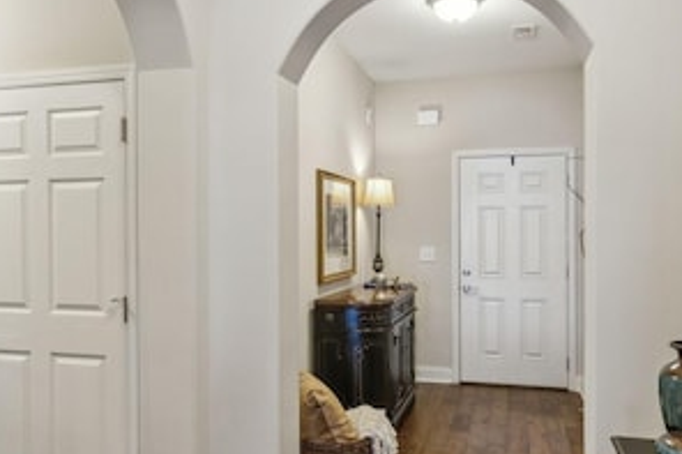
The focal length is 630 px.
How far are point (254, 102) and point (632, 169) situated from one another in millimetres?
1462

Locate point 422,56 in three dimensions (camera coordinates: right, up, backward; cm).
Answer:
(67, 138, -515)

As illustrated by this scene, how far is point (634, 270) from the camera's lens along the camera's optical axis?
7.27 ft

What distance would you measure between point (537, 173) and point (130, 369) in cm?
398

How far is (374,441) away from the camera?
11.1 feet

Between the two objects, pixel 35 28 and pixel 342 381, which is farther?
pixel 342 381

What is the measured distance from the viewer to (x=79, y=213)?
2817 millimetres

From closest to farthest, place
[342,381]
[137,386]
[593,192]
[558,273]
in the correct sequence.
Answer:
[593,192], [137,386], [342,381], [558,273]

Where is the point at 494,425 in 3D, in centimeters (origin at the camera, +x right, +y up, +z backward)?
(109, -142, -448)

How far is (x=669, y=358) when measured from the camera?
217 cm

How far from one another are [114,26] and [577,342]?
4.42 m

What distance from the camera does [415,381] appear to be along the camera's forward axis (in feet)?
18.1

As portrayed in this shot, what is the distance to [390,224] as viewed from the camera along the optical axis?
5.91 m

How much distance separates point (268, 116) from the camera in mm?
2581

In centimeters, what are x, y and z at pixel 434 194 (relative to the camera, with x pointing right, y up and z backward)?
(86, 29, -577)

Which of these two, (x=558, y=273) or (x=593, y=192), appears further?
(x=558, y=273)

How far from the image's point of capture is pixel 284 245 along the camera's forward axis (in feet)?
8.76

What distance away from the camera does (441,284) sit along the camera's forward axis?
577cm

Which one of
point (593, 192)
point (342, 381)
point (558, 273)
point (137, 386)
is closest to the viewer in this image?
point (593, 192)

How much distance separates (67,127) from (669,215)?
2.48 metres

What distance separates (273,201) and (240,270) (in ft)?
1.05

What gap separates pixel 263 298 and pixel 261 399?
42cm

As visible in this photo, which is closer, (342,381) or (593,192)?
(593,192)
